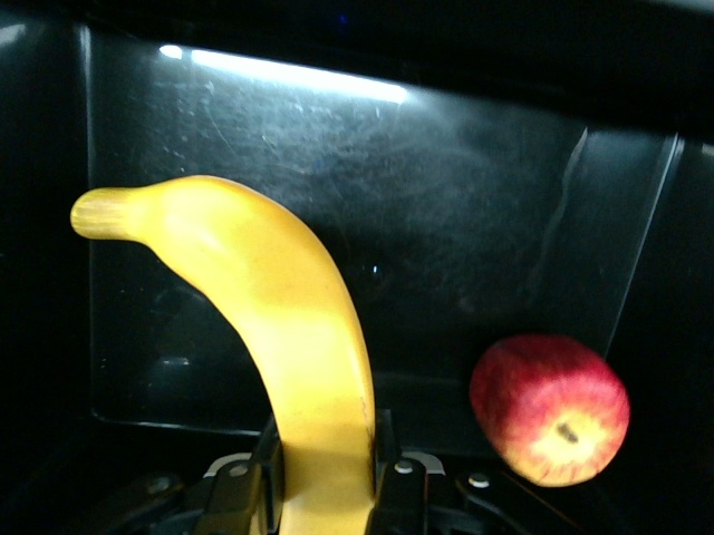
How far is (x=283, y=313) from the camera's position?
0.129 m

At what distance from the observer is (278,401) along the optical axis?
132mm

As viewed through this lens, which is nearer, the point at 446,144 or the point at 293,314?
the point at 293,314

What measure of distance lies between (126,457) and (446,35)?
0.856 ft

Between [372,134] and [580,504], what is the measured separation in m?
0.243

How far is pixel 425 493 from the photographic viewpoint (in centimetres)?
10.7

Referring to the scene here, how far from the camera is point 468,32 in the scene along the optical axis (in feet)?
0.550

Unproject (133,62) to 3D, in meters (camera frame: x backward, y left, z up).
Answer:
(-0.204, 0.108, 0.100)

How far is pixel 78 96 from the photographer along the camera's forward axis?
0.201 m

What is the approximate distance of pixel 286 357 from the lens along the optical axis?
0.424 feet

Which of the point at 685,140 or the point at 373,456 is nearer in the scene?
the point at 373,456

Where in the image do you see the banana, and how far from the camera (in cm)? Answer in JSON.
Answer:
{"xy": [285, 323], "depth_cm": 12.9}

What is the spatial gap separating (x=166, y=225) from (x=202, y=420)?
0.544 feet

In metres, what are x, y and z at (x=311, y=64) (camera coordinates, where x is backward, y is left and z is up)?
(-0.208, 0.024, 0.101)

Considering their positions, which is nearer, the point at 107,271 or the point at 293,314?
the point at 293,314

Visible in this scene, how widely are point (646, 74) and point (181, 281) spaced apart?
242mm

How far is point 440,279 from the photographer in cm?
24.4

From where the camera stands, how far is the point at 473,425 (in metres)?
0.271
